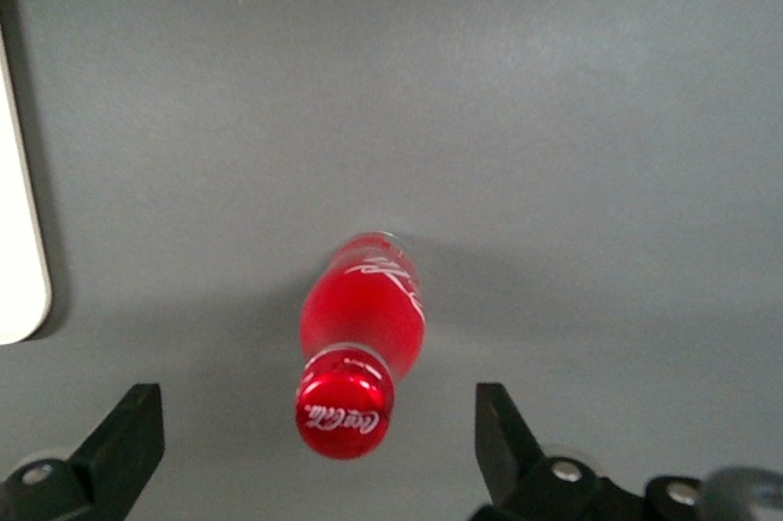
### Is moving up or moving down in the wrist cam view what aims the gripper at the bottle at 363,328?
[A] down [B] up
[B]

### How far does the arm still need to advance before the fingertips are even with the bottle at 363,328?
0.022 m

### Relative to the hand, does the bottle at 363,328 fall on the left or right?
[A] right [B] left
[A]

